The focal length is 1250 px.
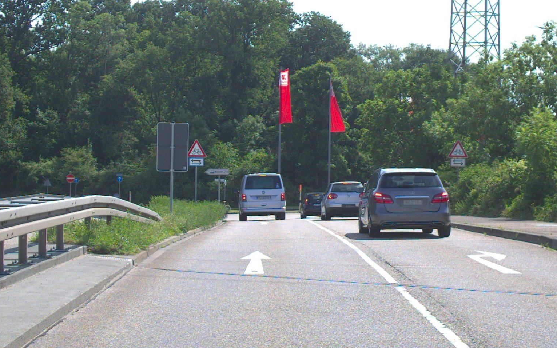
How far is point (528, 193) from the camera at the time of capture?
1648 inches

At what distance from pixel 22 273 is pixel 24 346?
15.1ft

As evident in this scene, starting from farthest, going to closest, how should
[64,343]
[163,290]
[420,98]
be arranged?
1. [420,98]
2. [163,290]
3. [64,343]

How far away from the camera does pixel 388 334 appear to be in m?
11.4

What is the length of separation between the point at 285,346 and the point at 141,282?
585cm

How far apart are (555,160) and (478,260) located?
60.1 feet

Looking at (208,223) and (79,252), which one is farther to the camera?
(208,223)

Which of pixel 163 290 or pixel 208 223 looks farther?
pixel 208 223

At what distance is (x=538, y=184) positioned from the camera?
3761 centimetres

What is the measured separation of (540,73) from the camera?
59.2 m

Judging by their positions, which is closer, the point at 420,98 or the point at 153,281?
the point at 153,281

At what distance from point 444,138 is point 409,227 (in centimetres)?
3923

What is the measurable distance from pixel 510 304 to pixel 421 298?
1040 millimetres

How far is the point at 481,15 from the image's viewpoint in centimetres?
7580

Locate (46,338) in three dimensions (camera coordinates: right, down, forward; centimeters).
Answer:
(-195, 137, 1046)

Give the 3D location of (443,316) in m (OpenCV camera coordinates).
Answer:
(1.67, 1.43, 12.64)

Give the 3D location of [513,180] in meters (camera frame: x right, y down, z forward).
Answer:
(8.05, 0.24, 42.60)

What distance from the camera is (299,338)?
1092 centimetres

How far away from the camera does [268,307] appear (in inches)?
526

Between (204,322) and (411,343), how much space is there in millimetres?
2350

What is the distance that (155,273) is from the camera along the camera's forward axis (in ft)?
56.7

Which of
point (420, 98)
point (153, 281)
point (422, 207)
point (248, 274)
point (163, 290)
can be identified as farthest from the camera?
point (420, 98)

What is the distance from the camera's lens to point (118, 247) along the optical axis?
18.6 metres
